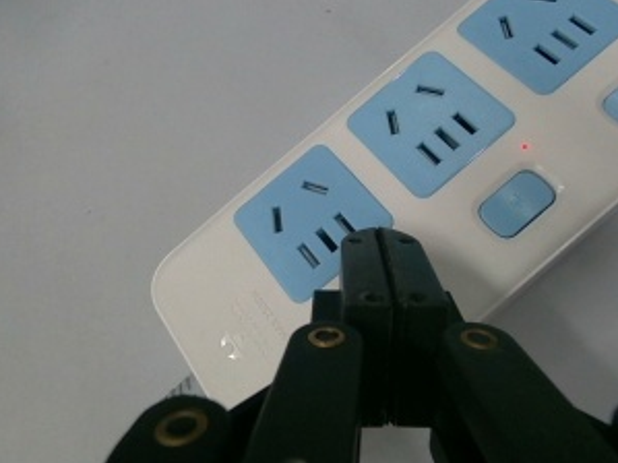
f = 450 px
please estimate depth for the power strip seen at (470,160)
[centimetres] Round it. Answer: about 12 cm
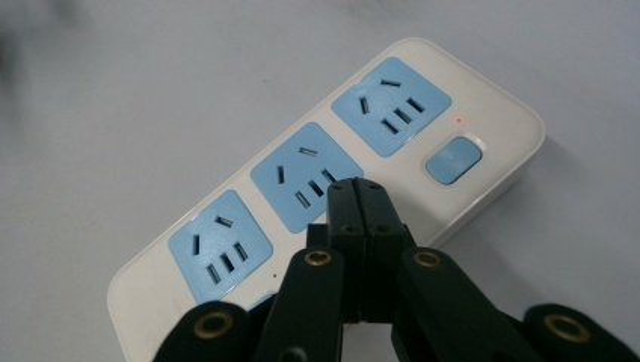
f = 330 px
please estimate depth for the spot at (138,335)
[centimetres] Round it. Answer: about 12 cm
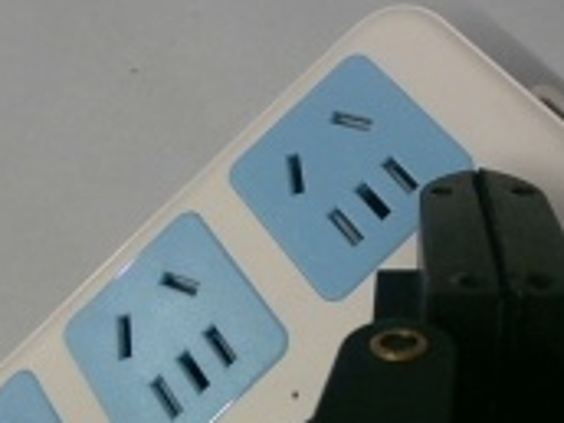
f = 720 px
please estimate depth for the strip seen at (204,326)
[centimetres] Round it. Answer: about 13 cm
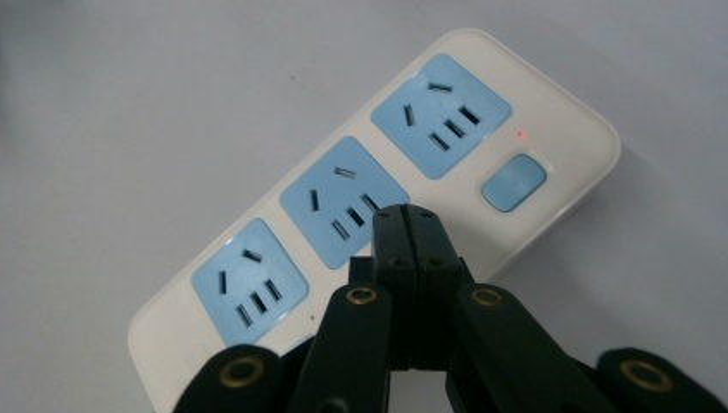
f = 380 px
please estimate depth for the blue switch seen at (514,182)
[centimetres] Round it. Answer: about 11 cm
